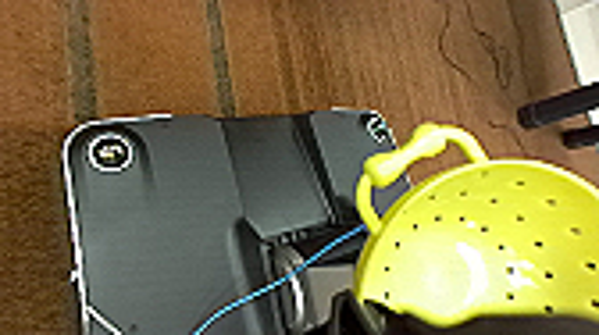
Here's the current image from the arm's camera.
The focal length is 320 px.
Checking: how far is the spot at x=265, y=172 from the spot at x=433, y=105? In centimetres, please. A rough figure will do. Close to 88 centimeters.
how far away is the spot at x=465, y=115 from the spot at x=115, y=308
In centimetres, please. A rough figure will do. Looks like 134 centimeters.
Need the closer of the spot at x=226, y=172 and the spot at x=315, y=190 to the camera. The spot at x=226, y=172 is closest.
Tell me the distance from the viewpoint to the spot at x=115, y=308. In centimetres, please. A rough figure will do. Somewhere near 41 centimeters.
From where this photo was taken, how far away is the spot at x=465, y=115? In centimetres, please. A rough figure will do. Somewhere near 131 centimeters.
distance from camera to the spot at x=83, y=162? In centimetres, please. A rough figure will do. Estimated at 43 centimeters.
